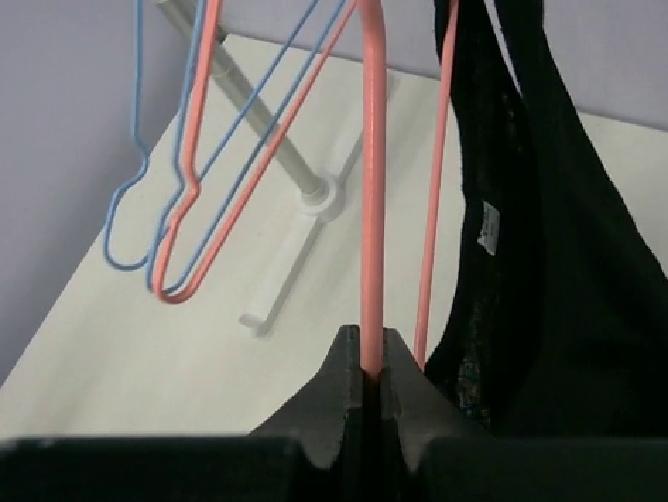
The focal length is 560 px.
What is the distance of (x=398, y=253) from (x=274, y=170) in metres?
0.220

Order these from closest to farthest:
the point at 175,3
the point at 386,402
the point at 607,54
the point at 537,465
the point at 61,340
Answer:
the point at 537,465 < the point at 386,402 < the point at 175,3 < the point at 607,54 < the point at 61,340

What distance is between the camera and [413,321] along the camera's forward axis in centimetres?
59.8

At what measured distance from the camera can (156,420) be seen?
668 millimetres

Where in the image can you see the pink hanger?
(373,133)

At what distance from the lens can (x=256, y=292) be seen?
661 millimetres

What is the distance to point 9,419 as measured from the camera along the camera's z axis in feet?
2.463

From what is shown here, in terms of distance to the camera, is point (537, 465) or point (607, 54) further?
point (607, 54)

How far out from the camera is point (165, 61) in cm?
87.0

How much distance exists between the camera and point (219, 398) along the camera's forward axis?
64.8cm

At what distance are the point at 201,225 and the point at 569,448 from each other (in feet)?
2.466

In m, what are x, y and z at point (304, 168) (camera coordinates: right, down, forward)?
(-0.032, -0.091, 0.623)

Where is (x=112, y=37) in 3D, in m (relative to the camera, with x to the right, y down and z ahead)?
(-0.303, -0.292, 0.789)

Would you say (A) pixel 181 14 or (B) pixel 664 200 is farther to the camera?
(B) pixel 664 200

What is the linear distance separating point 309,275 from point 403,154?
0.188 meters

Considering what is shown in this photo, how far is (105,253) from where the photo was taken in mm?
781

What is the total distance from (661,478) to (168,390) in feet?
2.294

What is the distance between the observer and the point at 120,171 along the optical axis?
2.865 feet
